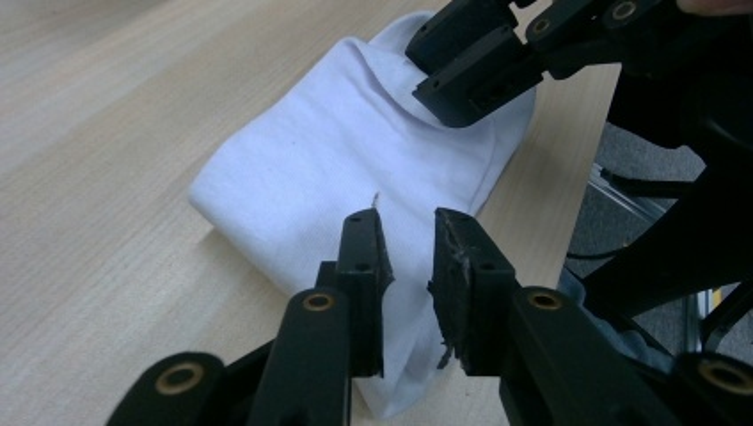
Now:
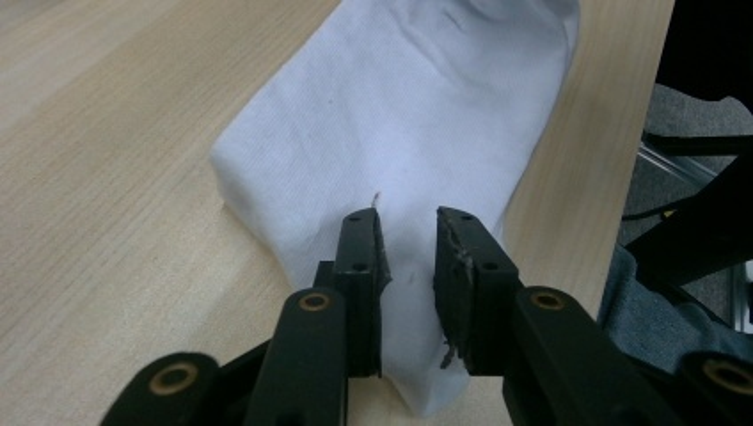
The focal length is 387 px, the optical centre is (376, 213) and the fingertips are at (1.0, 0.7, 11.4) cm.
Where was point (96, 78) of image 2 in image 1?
[126, 107]
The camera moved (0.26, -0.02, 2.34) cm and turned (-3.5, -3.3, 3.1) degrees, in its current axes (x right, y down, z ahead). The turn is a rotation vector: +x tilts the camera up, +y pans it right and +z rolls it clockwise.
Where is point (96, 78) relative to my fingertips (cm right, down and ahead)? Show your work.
In image 1: (126, 107)
Lens distortion: small
Corrected for the turn = (126, 107) rotated by (3.5, 3.3, -3.1) degrees = (147, 98)
Disparity in x = 147 − 96 = 51 px
Pixels from centre = 147 − 376 = -229 px
Depth = (focal length × move right − pixels from centre × move ahead) ÷ disparity = (387 × 0.26 − (-229) × 2.34) ÷ 51 = (100.62 − (-535.86)) ÷ 51 = 636.48 ÷ 51 = 12.5 cm
Right of the camera = (x − centre x) × depth ÷ focal length = (96 − 376) × 12.5 ÷ 387 = -9.0 cm
Down from the camera = (y − centre y) × depth ÷ focal length = (78 − 213) × 12.5 ÷ 387 = -4.4 cm
From the fingertips = (right, down, depth) − fingertips = (-9.0, -4.4, 12.5) − (1.0, 0.7, 11.4) = (-10.0, -5.1, 1.1) cm
Between the fingers? no
